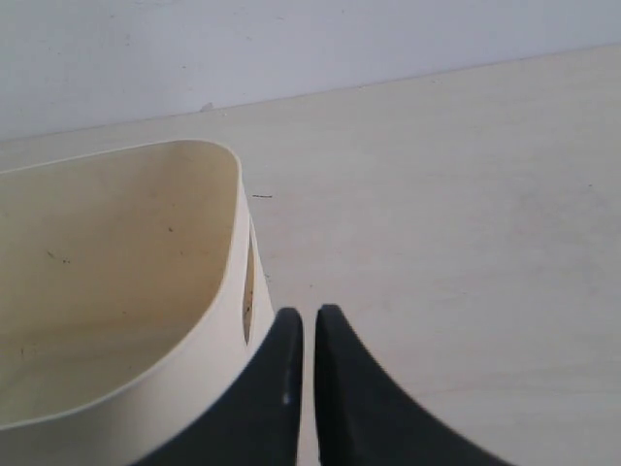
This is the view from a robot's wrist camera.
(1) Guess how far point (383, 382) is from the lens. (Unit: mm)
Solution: 82 millimetres
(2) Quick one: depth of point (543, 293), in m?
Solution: 0.324 metres
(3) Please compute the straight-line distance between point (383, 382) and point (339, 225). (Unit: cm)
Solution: 34.2 centimetres
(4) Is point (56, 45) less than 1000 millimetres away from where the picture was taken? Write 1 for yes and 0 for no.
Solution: 1
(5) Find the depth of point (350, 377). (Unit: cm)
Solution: 8.4 centimetres
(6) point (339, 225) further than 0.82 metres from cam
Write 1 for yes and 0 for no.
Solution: 0
